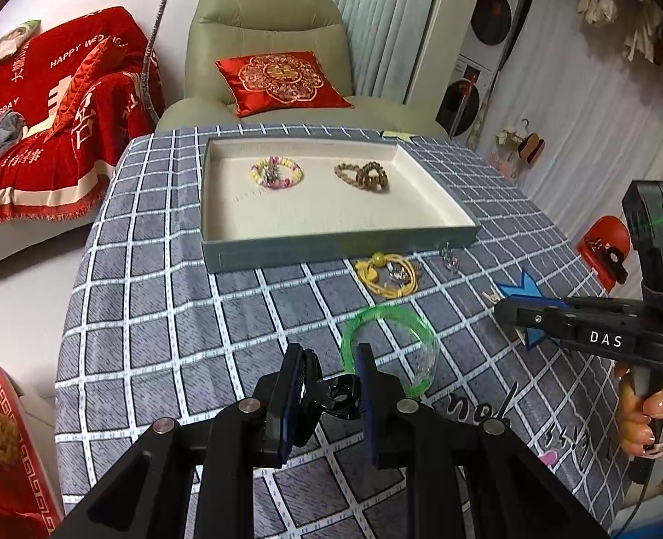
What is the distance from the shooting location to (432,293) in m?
0.251

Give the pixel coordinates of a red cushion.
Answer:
[281, 79]

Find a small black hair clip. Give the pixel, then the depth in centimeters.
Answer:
[341, 397], 10.7 centimeters

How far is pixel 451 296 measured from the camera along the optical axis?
25.3 centimetres

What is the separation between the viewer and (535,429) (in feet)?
0.549

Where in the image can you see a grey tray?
(341, 245)

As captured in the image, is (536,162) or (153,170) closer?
(153,170)

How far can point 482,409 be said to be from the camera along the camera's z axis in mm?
178

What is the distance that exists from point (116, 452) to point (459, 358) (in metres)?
0.261

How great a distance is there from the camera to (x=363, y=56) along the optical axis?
1123mm

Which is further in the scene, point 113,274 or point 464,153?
point 464,153

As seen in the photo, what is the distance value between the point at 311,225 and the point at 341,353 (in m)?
0.134

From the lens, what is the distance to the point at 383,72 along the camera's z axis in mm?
1093

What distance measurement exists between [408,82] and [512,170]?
1.375 m

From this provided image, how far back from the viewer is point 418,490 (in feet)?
0.143

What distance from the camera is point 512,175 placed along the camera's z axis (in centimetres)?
190.1

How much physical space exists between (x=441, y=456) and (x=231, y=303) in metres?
0.183

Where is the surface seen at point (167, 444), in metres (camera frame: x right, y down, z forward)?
(-0.042, 0.045, 0.054)

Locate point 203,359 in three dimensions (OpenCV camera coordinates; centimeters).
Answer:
(-8.5, 5.9, 16.9)

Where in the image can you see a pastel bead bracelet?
(276, 172)

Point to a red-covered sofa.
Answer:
(28, 139)

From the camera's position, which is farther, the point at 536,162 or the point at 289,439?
the point at 536,162

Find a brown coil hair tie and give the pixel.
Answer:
[364,176]
